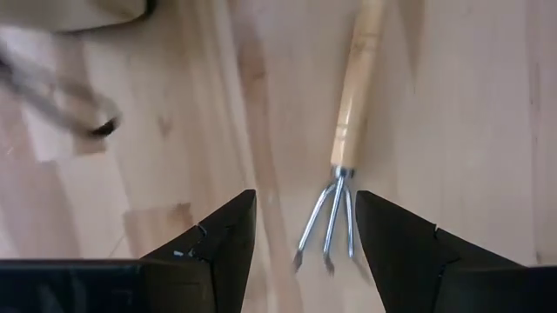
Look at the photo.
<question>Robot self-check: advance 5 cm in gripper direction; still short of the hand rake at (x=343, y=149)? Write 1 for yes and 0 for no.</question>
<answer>1</answer>
